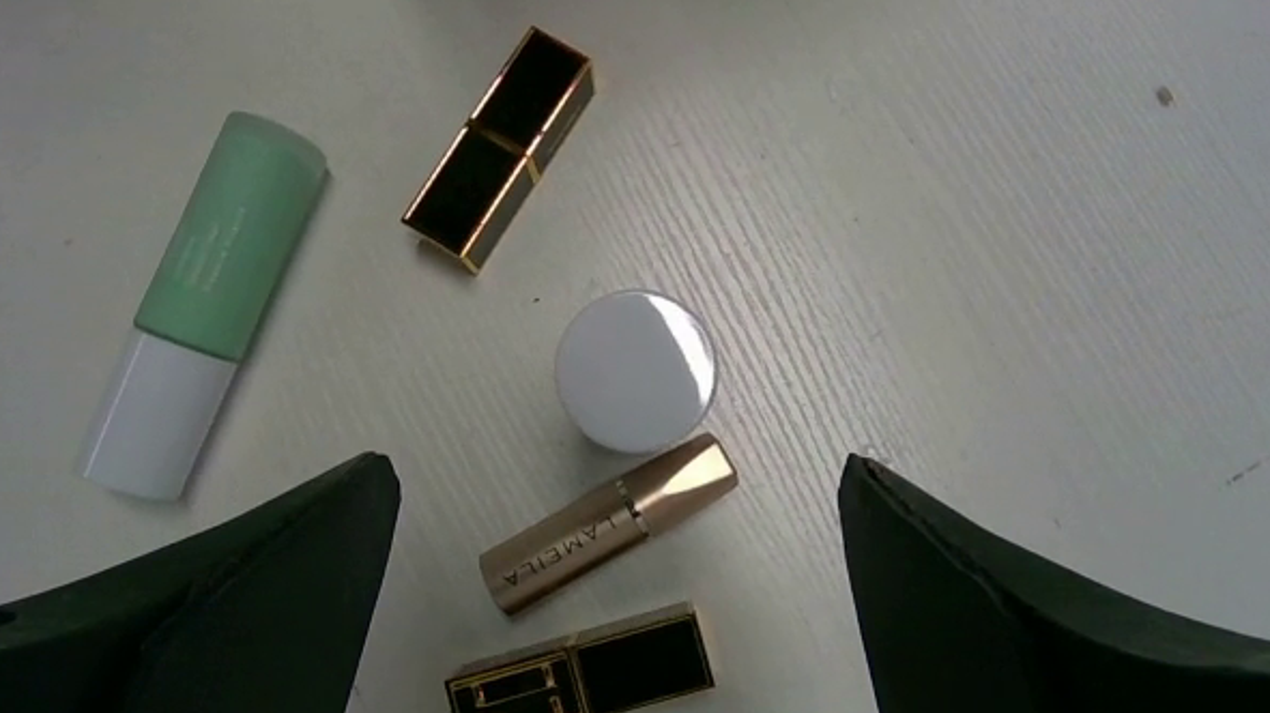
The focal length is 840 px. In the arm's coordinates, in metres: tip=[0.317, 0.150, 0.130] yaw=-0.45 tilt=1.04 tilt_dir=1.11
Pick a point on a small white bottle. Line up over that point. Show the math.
Small white bottle: pixel (635, 370)
Going straight down, the gripper lands at: (624, 493)
Gap right in the image ≈ 0.004 m
Gap up in the image ≈ 0.020 m
Image right, in the arm's axes = (cos(yaw), sin(yaw)) = (cos(-0.45), sin(-0.45)) = (0.900, -0.435)
Image up, in the arm's axes = (-sin(yaw), cos(yaw)) = (0.435, 0.900)
Move = gap right × image right + gap up × image up = 0.004 × (0.900, -0.435) + 0.020 × (0.435, 0.900) = (0.012, 0.016) m
New position = tip + move = (0.317, 0.150) + (0.012, 0.016) = (0.329, 0.166) m
Distance to move = √(0.012² + 0.016²) = 0.02000 m
Lined up to begin with (within 0.02 m)? 0.02000 ≥ 0.02, so no
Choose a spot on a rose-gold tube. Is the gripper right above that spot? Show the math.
Rose-gold tube: pixel (604, 525)
Going straight down, the gripper lands at: (624, 493)
Gap right in the image ≈ -0.005 m
Gap up in the image ≈ -0.009 m
Image right, in the arm's axes = (cos(yaw), sin(yaw)) = (cos(-0.45), sin(-0.45)) = (0.900, -0.435)
Image up, in the arm's axes = (-sin(yaw), cos(yaw)) = (0.435, 0.900)
Move = gap right × image right + gap up × image up = -0.005 × (0.900, -0.435) + (-0.009) × (0.435, 0.900) = (-0.008, -0.006) m
New position = tip + move = (0.317, 0.150) + (-0.008, -0.006) = (0.309, 0.144) m
Distance to move = √((-0.008)² + (-0.006)²) = 0.010 m
Lined up (within 0.02 m)? 0.010 < 0.02, so yes
